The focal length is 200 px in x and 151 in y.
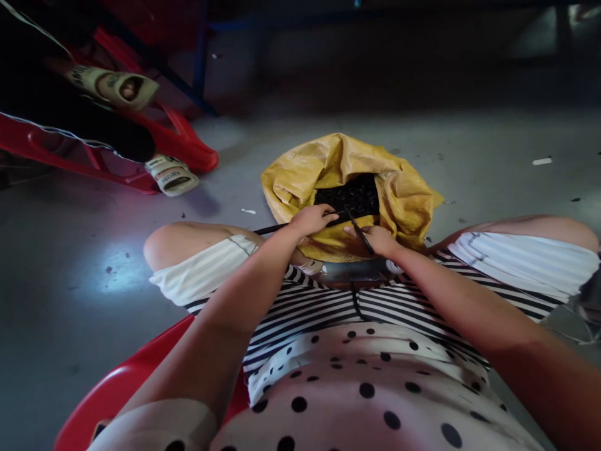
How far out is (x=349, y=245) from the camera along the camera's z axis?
536 millimetres

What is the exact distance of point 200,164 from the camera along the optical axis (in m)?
0.932

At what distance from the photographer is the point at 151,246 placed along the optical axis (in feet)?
1.186

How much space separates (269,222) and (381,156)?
1.990ft

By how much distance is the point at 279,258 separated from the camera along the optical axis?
337 millimetres

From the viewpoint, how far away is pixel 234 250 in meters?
0.371

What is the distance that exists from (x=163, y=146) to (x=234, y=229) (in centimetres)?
56.9

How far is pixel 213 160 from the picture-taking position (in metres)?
0.970

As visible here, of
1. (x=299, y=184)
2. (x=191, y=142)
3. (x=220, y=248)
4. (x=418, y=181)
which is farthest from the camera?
(x=191, y=142)

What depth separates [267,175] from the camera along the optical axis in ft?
2.263

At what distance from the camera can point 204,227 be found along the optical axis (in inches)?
16.39

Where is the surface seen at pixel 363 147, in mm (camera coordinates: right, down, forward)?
(156, -251, 463)

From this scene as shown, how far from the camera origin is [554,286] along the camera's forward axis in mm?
229

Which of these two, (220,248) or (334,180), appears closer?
(220,248)

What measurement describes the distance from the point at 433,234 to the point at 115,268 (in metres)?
1.467

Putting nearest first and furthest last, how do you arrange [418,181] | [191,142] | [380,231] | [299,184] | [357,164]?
1. [380,231]
2. [418,181]
3. [357,164]
4. [299,184]
5. [191,142]

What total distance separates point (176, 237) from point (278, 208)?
30.7cm

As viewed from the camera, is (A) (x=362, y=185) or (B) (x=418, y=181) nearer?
(B) (x=418, y=181)

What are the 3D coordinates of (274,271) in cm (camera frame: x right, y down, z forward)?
(-3.8, 9.6, 32.8)

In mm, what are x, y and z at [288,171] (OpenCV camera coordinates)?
(-34, -223, 632)

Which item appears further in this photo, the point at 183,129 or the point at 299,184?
the point at 183,129

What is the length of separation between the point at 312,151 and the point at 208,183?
622 millimetres

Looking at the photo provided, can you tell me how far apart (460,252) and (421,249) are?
0.153 meters
